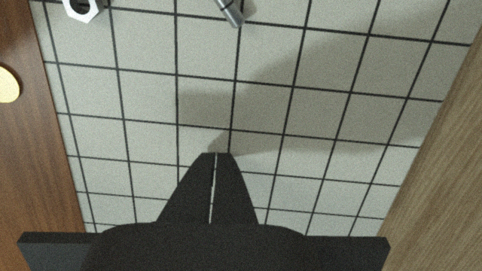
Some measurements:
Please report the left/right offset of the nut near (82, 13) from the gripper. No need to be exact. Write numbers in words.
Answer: Five centimetres to the left.
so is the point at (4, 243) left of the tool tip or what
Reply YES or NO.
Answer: YES.
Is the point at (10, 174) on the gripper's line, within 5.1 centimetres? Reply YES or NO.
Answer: NO.
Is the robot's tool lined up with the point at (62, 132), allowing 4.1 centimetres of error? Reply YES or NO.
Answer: NO.
